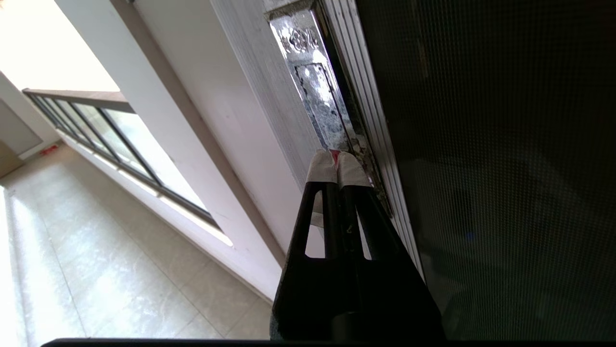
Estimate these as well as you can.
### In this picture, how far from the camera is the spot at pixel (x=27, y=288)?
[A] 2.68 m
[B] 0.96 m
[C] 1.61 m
A

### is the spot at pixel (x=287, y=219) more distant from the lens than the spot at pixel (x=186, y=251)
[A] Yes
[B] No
B

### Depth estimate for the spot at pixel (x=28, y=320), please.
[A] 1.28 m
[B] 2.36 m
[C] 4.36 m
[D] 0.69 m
B

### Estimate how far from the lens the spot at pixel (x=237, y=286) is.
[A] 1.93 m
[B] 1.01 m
A

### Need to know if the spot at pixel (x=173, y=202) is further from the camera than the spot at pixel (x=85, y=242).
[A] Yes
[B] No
B

